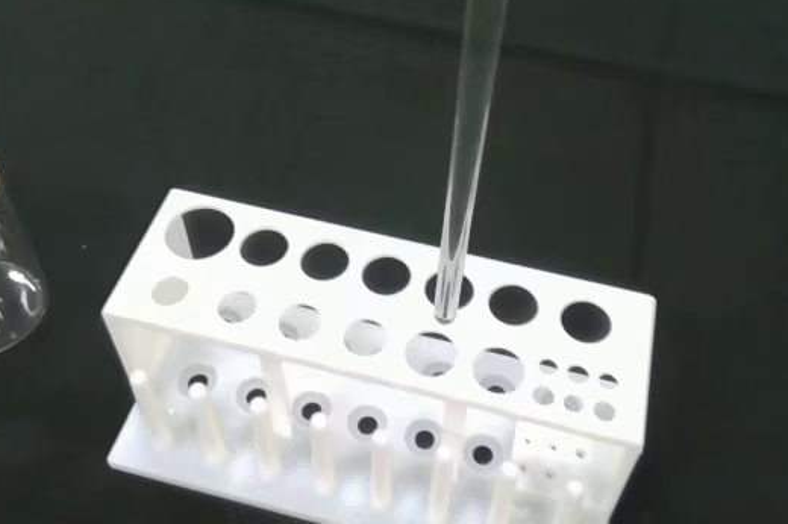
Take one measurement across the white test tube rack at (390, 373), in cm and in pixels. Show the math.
True span ≈ 23.2 cm
Edge pixels: (105, 323), (643, 444)
Span in pixels = √((643 - 105)² + (444 - 323)²) = 551 px
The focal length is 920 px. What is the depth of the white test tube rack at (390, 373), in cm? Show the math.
Depth = focal length × true span / span in pixels = 920 × 23.2 / 551 = 38.7 cm
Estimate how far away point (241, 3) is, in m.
0.67
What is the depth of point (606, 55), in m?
0.65
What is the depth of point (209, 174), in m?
0.57
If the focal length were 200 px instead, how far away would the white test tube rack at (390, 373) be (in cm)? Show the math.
Depth = focal length × true span / span in pixels = 200 × 23.2 / 551 = 8.4 cm
